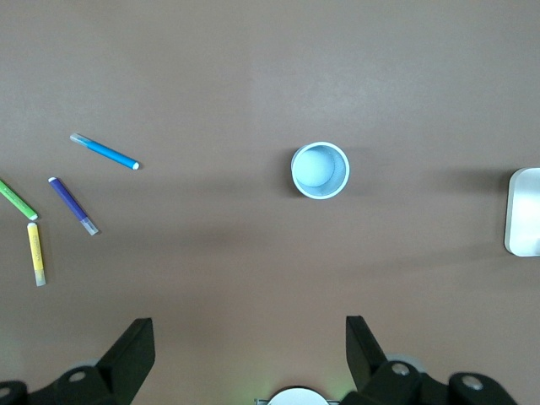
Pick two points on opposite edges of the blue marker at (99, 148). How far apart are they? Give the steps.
Physical size ~ 14.1 cm
Edge pixels: (70, 135), (138, 167)
Size in the image = sqrt((138 - 70)**2 + (167 - 135)**2) = 75 px
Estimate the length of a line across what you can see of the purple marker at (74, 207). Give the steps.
Physical size ~ 13.2 cm
Edge pixels: (51, 178), (95, 233)
Size in the image = sqrt((95 - 51)**2 + (233 - 178)**2) = 70 px
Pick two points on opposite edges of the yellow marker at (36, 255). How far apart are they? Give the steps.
Physical size ~ 13.3 cm
Edge pixels: (31, 222), (41, 285)
Size in the image = sqrt((41 - 31)**2 + (285 - 222)**2) = 64 px
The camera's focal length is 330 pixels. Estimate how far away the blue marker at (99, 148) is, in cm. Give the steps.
Depth = focal length * physical size / size in the image = 330 * 14.1 / 75 = 62.0 cm
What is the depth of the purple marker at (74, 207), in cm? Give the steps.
Depth = focal length * physical size / size in the image = 330 * 13.2 / 70 = 62.2 cm
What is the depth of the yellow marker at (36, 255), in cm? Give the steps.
Depth = focal length * physical size / size in the image = 330 * 13.3 / 64 = 68.6 cm
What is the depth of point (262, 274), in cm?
65.5
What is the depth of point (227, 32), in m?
0.56
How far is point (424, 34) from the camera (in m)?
0.55
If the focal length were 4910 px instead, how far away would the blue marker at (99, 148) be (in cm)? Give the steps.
Depth = focal length * physical size / size in the image = 4910 * 14.1 / 75 = 923.1 cm
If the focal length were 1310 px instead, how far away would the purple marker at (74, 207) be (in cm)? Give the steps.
Depth = focal length * physical size / size in the image = 1310 * 13.2 / 70 = 247.0 cm
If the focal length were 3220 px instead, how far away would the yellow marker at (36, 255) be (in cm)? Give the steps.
Depth = focal length * physical size / size in the image = 3220 * 13.3 / 64 = 669.2 cm
